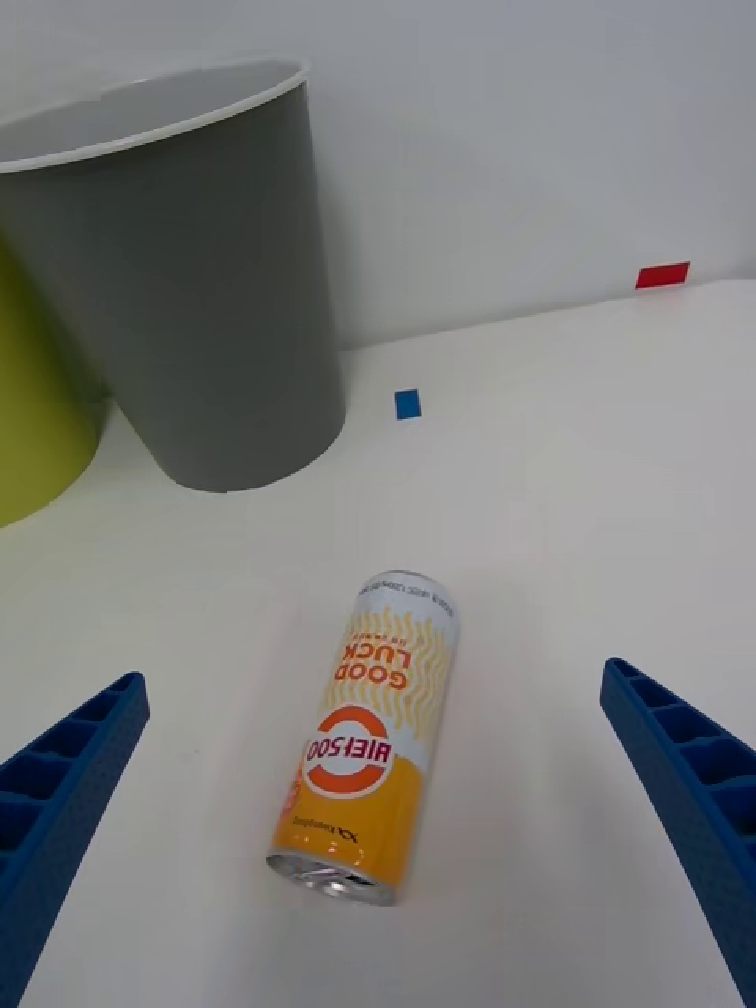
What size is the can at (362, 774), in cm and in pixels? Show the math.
Physical span ~ 14.1 cm
Endpoints: (330, 894), (417, 574)
Apparent span = sqrt((417 - 330)**2 + (894 - 574)**2) = 332 px
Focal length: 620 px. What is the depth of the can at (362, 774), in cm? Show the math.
Depth = focal length * physical span / apparent span = 620 * 14.1 / 332 = 26.3 cm
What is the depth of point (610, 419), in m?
0.437
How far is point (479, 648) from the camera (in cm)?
32.4
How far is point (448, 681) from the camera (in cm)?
31.3
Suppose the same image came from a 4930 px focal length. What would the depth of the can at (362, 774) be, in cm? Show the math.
Depth = focal length * physical span / apparent span = 4930 * 14.1 / 332 = 209.4 cm
